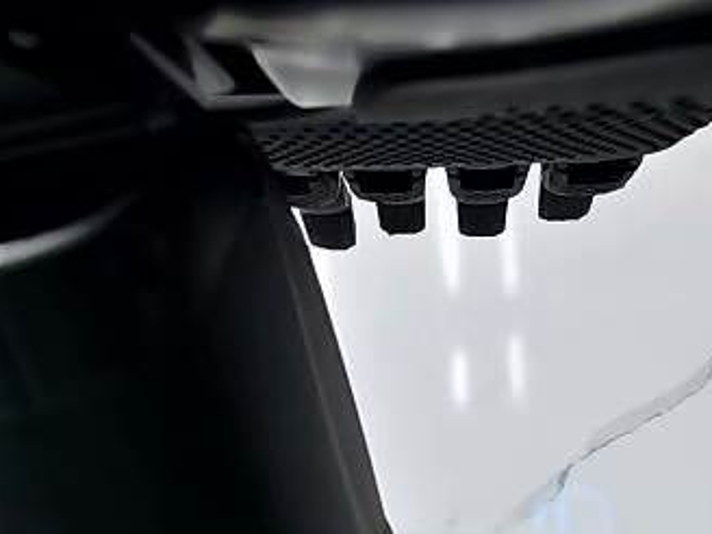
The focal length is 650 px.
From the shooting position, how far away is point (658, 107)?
0.06m

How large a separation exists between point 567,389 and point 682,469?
0.300 feet

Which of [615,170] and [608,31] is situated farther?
[615,170]

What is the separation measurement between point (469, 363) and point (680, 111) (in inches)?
17.05

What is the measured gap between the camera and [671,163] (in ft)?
1.41

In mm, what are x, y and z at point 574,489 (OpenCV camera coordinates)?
(152, 155, 431)

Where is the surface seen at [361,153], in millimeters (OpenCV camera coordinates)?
(1, -13, 76)

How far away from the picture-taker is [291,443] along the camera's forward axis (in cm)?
6.1

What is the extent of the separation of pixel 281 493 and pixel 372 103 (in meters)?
0.04

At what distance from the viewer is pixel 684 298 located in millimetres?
414

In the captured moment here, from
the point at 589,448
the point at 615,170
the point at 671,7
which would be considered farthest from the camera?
the point at 589,448

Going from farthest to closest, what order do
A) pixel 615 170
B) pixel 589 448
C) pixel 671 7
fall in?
pixel 589 448 > pixel 615 170 > pixel 671 7

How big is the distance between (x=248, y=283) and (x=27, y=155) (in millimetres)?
19

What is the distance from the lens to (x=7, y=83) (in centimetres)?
5.3

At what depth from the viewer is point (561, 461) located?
43.9 cm

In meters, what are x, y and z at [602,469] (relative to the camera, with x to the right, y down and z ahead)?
(0.169, 0.139, 0.424)

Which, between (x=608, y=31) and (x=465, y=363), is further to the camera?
(x=465, y=363)

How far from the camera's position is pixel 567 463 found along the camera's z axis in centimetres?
43.7

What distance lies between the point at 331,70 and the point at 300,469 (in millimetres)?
35

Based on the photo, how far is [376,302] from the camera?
1.756 feet

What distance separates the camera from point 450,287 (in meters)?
0.50

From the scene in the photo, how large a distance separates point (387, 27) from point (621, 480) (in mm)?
438

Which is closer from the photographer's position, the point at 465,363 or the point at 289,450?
the point at 289,450
